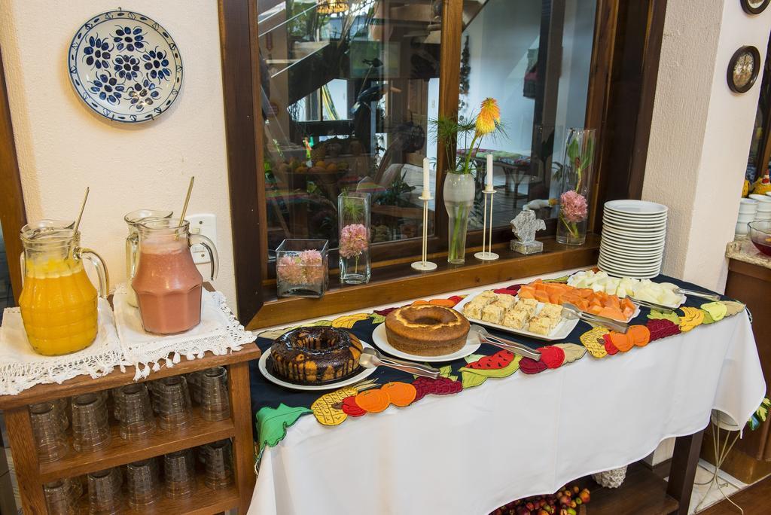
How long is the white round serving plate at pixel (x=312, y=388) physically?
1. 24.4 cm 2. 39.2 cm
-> 1
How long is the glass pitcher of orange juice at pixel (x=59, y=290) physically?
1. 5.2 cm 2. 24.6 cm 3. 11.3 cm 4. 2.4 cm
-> 2
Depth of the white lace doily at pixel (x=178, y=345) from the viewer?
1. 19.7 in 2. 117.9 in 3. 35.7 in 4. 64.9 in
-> 4
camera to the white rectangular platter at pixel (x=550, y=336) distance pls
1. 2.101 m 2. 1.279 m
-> 1
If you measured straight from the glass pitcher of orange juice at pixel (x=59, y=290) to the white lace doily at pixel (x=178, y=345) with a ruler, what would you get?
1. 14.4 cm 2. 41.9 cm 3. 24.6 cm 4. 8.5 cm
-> 3
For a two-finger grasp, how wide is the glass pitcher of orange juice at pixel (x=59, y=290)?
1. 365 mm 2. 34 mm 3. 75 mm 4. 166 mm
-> 4
